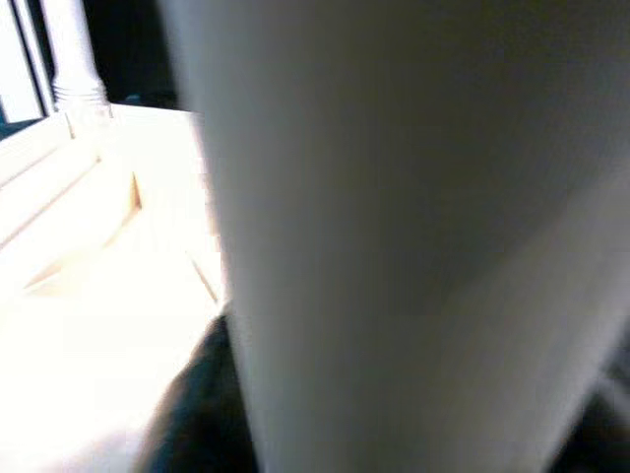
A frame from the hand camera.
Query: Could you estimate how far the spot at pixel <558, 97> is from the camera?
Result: 4.2 centimeters
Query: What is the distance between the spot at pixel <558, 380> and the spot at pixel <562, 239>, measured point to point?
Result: 2.5 centimeters
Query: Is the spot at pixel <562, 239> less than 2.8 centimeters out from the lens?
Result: no
